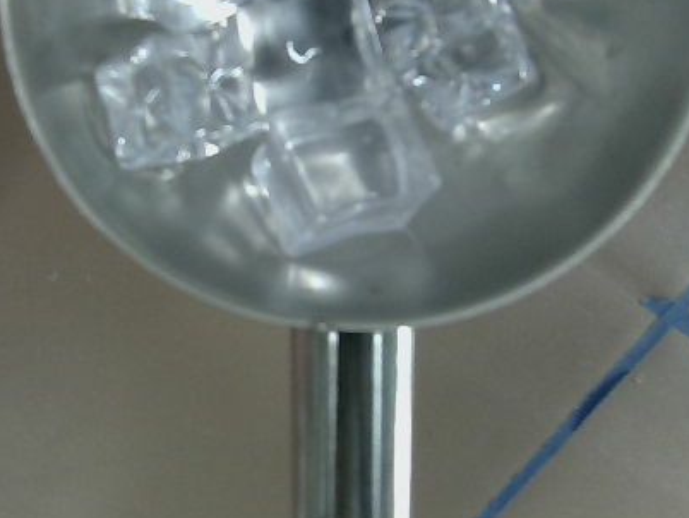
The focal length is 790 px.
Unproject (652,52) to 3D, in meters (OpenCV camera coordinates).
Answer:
(0.048, -0.032, 0.128)

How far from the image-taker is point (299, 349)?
10.3cm

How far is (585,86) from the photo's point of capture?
0.123 meters

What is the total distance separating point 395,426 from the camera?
0.100 metres

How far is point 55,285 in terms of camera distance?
0.307 m

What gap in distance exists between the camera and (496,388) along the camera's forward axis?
392 mm

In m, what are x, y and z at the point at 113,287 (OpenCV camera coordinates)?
(-0.093, 0.011, 0.314)

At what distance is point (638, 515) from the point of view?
18.08 inches

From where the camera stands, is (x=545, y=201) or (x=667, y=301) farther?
(x=667, y=301)

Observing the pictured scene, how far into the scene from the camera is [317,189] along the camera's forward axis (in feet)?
0.383

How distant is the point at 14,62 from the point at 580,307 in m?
0.323

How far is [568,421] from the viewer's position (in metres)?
0.414

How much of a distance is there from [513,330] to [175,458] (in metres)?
0.168

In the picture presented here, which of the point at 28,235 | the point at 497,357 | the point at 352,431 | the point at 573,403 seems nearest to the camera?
the point at 352,431

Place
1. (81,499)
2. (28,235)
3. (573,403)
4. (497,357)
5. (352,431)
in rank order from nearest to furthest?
(352,431) → (28,235) → (81,499) → (497,357) → (573,403)

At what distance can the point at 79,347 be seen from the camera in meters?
0.321

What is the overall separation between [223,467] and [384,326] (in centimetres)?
28.9

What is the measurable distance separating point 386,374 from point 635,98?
60 mm

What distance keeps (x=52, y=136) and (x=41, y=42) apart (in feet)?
0.046

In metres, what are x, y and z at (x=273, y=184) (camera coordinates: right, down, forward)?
(-0.011, -0.011, 0.117)

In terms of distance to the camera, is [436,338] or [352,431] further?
[436,338]

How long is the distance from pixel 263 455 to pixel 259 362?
52mm
